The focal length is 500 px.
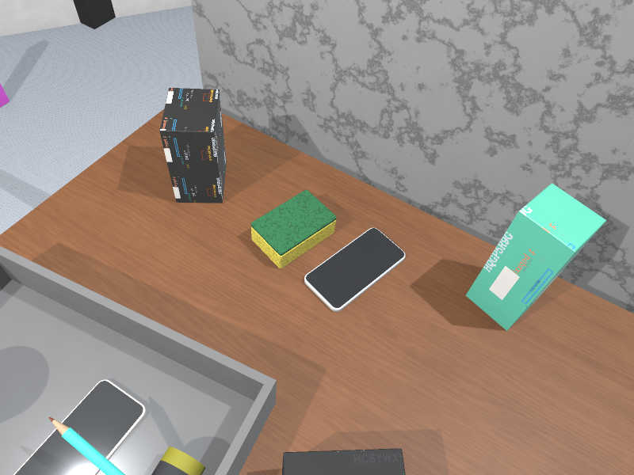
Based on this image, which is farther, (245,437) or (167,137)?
(167,137)

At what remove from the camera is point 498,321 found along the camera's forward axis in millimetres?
677

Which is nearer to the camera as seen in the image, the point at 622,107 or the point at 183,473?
the point at 183,473

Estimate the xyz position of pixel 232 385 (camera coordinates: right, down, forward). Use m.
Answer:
(-0.099, 0.173, 0.583)

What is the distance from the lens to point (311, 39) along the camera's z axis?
2.495 feet

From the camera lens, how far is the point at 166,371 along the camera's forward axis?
1.984ft

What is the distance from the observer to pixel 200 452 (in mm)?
553

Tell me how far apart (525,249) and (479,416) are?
0.210 metres

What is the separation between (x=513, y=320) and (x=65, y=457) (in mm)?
556

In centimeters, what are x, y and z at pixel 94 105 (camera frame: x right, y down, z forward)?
(-94.5, -56.1, 211.4)

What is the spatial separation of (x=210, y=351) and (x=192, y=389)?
0.258 ft

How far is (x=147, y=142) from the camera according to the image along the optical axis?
836 millimetres

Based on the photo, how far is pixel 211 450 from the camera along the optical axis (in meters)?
0.556

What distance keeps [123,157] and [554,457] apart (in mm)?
746

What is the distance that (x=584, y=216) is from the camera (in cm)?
55.3

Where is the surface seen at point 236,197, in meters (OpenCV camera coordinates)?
(-0.126, -0.063, 0.780)

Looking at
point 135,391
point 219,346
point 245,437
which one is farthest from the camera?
point 219,346

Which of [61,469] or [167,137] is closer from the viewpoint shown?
[61,469]

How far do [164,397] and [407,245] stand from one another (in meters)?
0.398

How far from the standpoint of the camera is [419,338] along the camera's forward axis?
2.163 ft

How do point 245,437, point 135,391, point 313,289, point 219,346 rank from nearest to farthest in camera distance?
point 245,437 → point 135,391 → point 219,346 → point 313,289

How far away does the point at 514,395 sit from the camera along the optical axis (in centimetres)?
62.3

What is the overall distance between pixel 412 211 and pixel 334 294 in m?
0.207
